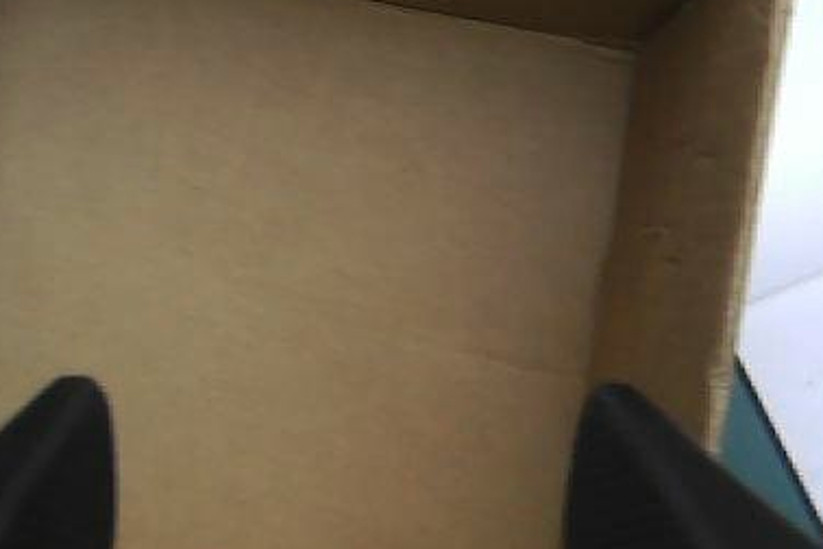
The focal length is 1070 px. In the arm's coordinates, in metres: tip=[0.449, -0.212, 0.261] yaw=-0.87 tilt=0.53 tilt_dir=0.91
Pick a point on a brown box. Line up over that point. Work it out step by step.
Brown box: at (345, 147)
Spot straight below the gripper: (408, 391)
Gap right in the image ≈ -0.019 m
Gap up in the image ≈ 0.069 m
Image right, in the arm's axes = (cos(yaw), sin(yaw)) = (cos(-0.87), sin(-0.87)) = (0.645, -0.764)
Image up, in the arm's axes = (-sin(yaw), cos(yaw)) = (0.764, 0.645)
Move = gap right · image right + gap up · image up = -0.019 · (0.645, -0.764) + 0.069 · (0.764, 0.645) = (0.040, 0.059) m
New position = tip + move = (0.449, -0.212) + (0.040, 0.059) = (0.489, -0.153) m
Length of the move = √(0.040² + 0.059²) = 0.071 m
Lined up to begin with (within 0.02 m)? 0.071 ≥ 0.02, so no
